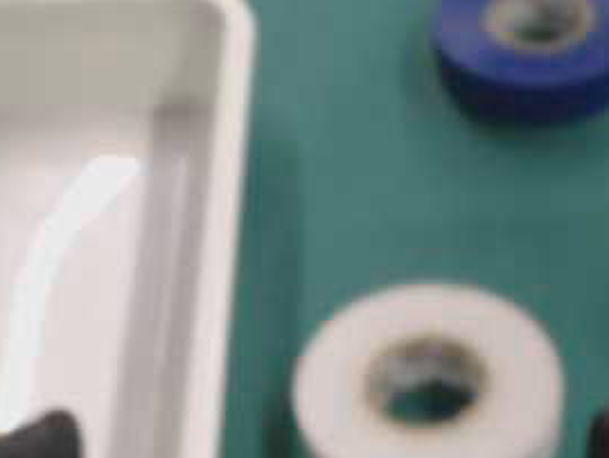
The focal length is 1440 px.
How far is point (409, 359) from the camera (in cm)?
42.4
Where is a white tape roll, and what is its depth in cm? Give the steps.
Location: (431, 382)
Endpoints: (296, 408), (562, 408)
Apparent size = 562 - 296 = 266 px
Real size ≈ 7.5 cm
Depth = focal length * real size / apparent size = 1440 * 7.5 / 266 = 40.6 cm
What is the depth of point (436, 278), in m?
0.459
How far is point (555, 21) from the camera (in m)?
0.508
